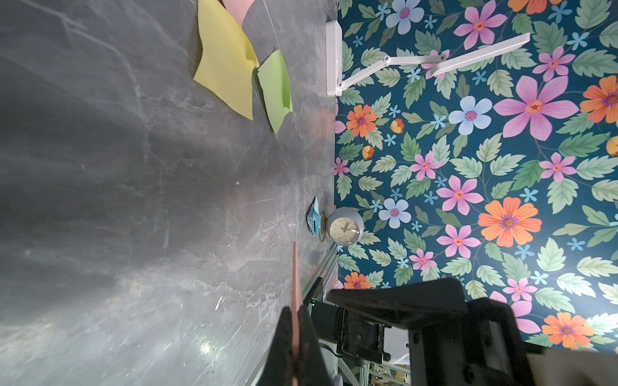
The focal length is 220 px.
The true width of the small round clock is 0.09 m.
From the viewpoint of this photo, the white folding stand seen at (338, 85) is 0.51 m away.
